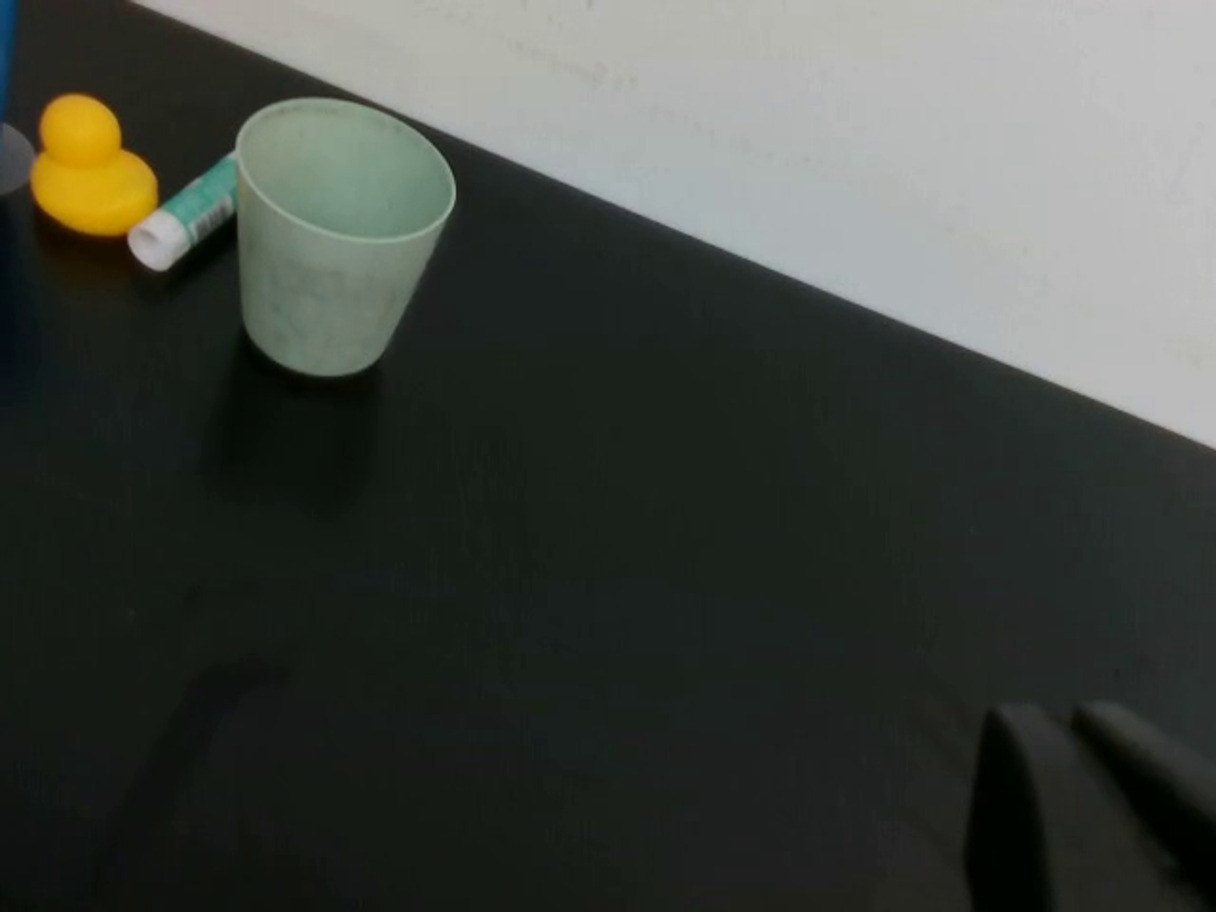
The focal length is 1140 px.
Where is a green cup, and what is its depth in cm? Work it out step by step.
Pixel: (348, 194)
Edges: (346, 103), (346, 373)
Size in pixels = 373 - 103 = 270 px
Physical size: about 10.8 cm
Depth = focal length * physical size / size in pixels = 1140 * 10.8 / 270 = 45.6 cm
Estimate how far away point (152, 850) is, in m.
0.345
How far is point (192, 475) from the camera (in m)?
0.432
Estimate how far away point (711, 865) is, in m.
0.404
